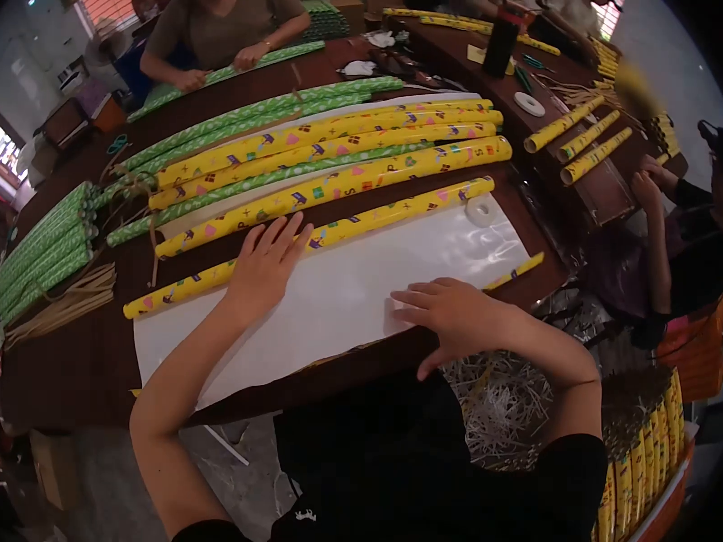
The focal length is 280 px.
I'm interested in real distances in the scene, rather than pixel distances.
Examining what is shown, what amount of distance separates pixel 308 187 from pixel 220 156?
0.537 feet

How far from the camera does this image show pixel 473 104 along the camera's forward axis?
1.638 feet

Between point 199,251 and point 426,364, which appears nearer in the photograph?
point 426,364

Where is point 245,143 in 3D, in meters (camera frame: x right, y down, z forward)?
(-0.187, -0.213, 0.396)

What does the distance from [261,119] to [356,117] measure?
0.22 m

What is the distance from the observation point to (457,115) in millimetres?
468

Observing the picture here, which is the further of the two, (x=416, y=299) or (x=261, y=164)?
(x=261, y=164)

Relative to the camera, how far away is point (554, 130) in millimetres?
419

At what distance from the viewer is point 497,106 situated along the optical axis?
493mm

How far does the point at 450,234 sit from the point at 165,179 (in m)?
0.49

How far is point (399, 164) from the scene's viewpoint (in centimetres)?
43.8

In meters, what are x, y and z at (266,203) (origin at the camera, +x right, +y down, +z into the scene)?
(-0.148, -0.107, 0.409)

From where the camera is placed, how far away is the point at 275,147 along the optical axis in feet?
1.36

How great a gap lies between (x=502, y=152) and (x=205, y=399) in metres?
0.67

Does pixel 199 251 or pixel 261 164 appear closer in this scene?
pixel 261 164

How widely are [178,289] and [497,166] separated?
2.101 ft

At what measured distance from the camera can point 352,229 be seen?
41.5 centimetres

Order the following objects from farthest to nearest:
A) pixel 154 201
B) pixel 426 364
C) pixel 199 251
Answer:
pixel 199 251 > pixel 154 201 > pixel 426 364

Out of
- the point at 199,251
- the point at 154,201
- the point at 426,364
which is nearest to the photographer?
the point at 426,364

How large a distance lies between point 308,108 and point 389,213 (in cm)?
30.9

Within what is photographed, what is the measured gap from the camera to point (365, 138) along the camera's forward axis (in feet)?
1.46

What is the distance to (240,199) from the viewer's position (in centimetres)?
40.5

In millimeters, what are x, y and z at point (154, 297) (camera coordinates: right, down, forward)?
(-337, 44, 362)
